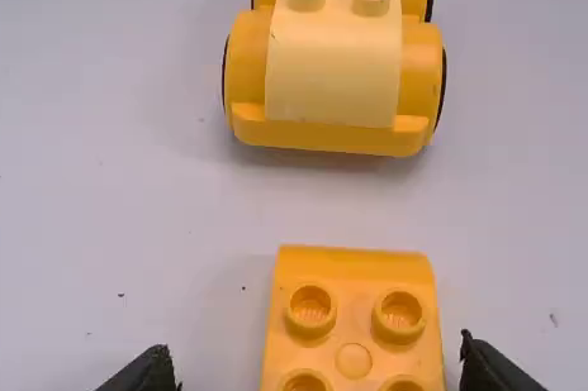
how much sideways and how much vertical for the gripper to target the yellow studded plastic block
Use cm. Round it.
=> right 1 cm, up 1 cm
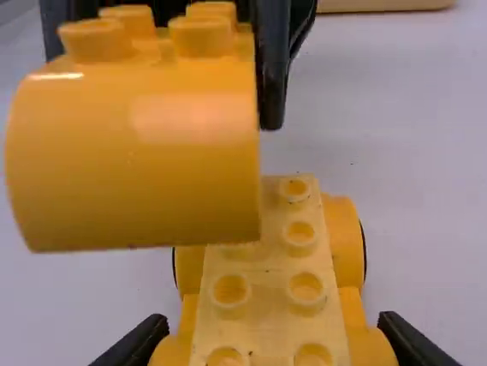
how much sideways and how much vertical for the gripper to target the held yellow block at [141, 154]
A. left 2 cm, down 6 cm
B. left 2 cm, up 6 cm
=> B
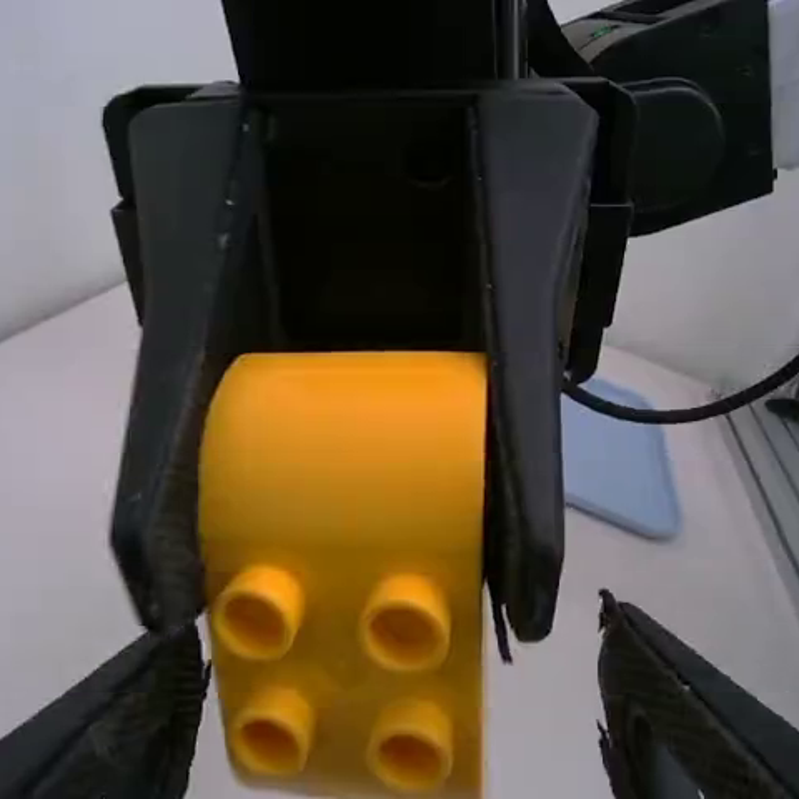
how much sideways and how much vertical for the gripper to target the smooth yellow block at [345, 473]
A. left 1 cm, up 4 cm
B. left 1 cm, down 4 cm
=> A
